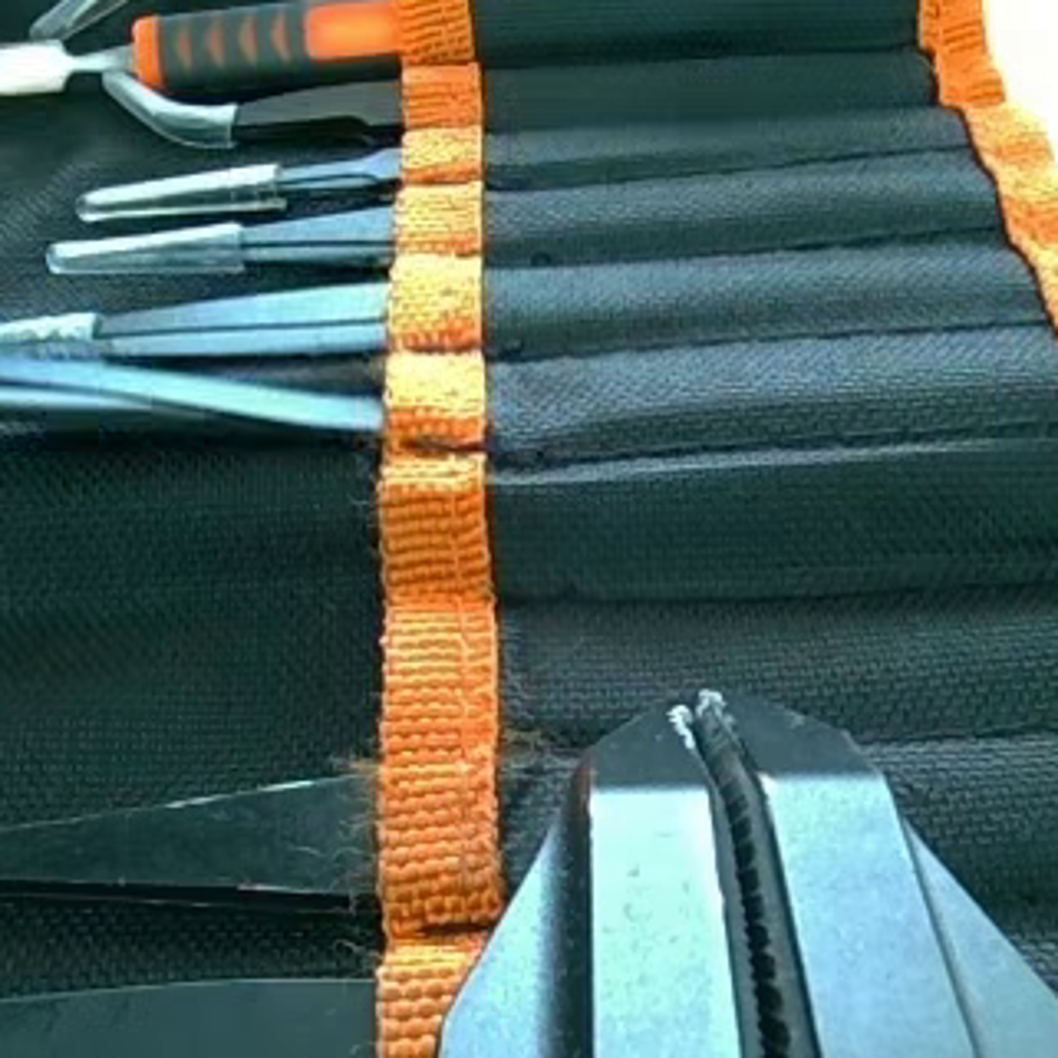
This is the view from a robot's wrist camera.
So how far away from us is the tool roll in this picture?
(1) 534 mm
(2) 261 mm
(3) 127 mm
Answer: 3
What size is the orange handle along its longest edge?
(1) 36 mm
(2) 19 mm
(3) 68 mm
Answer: 1
